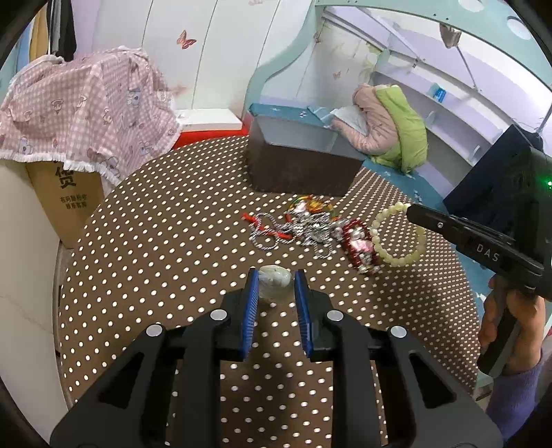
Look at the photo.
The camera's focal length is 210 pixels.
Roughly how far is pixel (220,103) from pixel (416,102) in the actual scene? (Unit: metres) I'd say 1.560m.
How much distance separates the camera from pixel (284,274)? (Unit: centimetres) 12.7cm, roughly.
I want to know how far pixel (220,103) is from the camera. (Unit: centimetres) About 129.3cm from the camera.
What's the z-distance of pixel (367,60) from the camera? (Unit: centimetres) Approximately 138.3cm.
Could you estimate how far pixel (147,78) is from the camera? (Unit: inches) 27.4in or so.
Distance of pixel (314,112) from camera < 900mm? no
